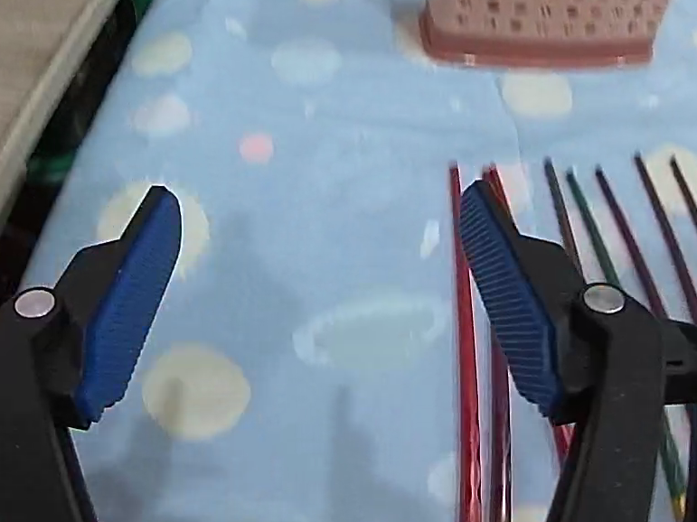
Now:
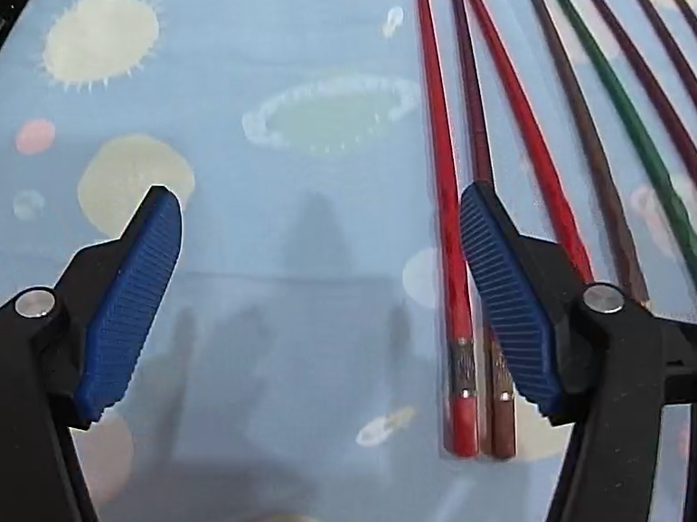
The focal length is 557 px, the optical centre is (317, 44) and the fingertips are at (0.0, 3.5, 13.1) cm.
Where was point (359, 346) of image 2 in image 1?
out of view
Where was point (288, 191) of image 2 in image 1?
[332, 406]
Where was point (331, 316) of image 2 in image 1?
[363, 513]
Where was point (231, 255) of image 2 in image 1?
[279, 462]
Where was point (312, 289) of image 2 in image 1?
[348, 493]
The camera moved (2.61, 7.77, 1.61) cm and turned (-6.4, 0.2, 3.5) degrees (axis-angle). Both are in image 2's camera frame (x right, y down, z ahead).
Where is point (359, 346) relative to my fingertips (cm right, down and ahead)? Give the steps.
Same point in image 1: out of view, so can't triangulate
Depth by eye ≈ 16.2 cm
Right of the camera ≈ 1.4 cm
Down from the camera ≈ 9.9 cm
Offset = (right, down, depth) − fingertips = (1.4, 9.9, 16.2) − (0.0, 3.5, 13.1) = (1.4, 6.4, 3.1) cm
Would the fingertips close on that exact spot? no
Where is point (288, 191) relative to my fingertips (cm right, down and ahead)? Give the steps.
Same point in image 1: (332, 406)
Lens distortion: too large to triangulate
Depth by eye ≈ 20.6 cm
Right of the camera ≈ -1.1 cm
Down from the camera ≈ 5.6 cm
Offset = (right, down, depth) − fingertips = (-1.1, 5.6, 20.6) − (0.0, 3.5, 13.1) = (-1.1, 2.1, 7.5) cm
Would the fingertips close on that exact spot? no
